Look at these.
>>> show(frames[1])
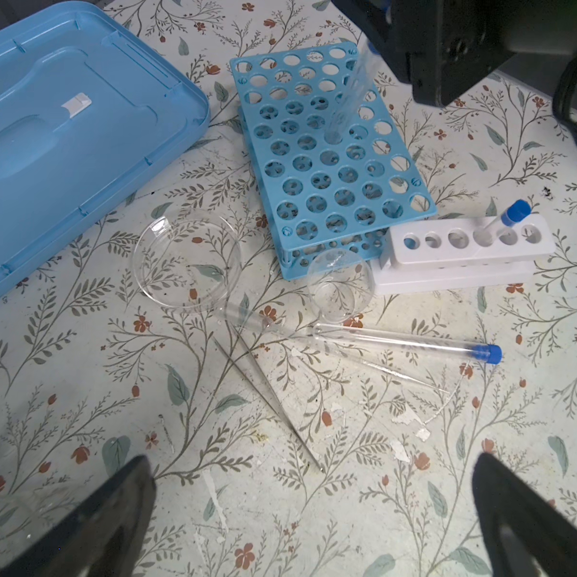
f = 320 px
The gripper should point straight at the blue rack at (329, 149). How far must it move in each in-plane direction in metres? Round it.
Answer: Adjust 0.02 meters to the right and 0.06 meters up.
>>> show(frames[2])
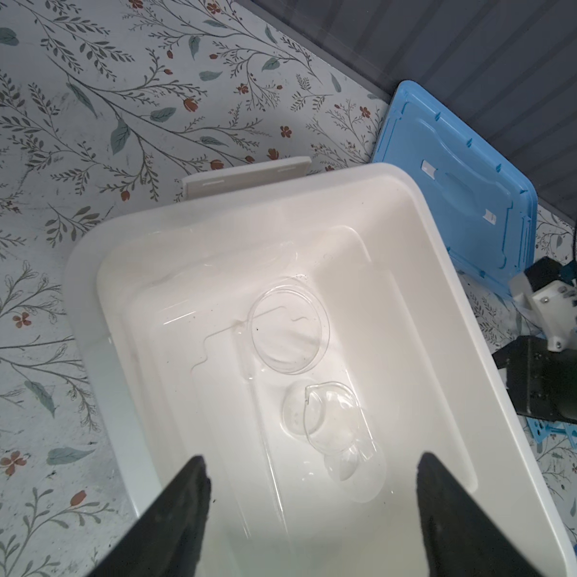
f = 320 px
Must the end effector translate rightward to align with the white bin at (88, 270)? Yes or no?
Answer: no
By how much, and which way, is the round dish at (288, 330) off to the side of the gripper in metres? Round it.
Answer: 0.02 meters to the left to line up with the round dish at (288, 330).
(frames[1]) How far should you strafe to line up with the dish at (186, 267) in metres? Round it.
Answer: It's 0.11 meters to the left.
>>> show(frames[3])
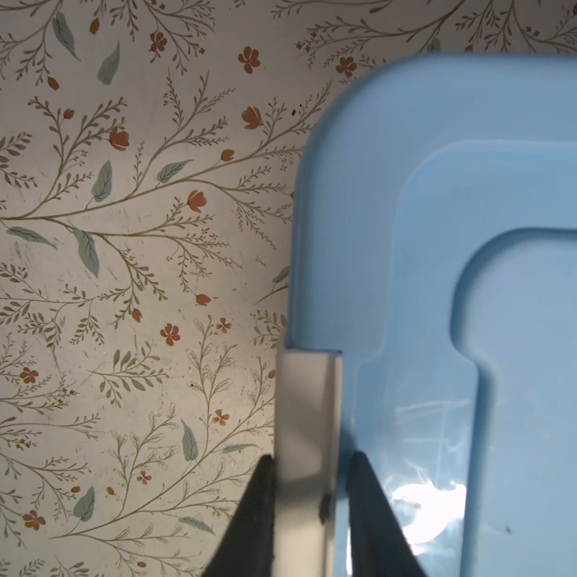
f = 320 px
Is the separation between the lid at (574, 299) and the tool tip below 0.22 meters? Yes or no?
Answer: yes
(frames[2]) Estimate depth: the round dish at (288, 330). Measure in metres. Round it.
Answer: 0.36 meters.
